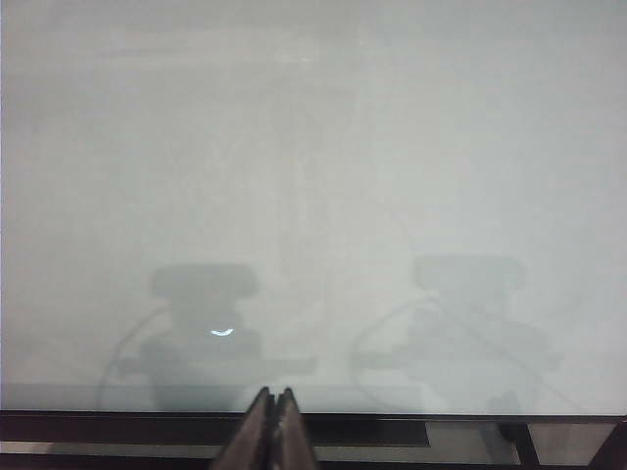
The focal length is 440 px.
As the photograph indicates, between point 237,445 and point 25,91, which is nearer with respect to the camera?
point 237,445

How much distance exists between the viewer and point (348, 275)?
0.374 meters

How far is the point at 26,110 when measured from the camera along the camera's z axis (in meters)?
0.288

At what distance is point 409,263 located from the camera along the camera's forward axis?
36.5 centimetres

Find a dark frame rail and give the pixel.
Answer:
(196, 429)

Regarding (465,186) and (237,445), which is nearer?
(237,445)

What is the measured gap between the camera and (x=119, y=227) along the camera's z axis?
0.344 meters

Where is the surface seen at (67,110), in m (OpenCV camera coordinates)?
(-0.163, -0.080, 0.289)

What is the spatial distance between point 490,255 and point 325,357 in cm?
17.8

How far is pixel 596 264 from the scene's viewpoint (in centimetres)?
36.4

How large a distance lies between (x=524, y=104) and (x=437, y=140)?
0.058 metres

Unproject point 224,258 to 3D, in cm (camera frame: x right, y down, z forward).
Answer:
(-7.7, 2.1, 36.4)

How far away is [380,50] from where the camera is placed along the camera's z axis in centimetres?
27.1

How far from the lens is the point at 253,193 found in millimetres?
324

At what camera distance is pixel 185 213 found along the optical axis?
0.336m

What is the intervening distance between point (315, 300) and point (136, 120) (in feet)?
0.663

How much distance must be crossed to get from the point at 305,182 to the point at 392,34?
11.0 cm
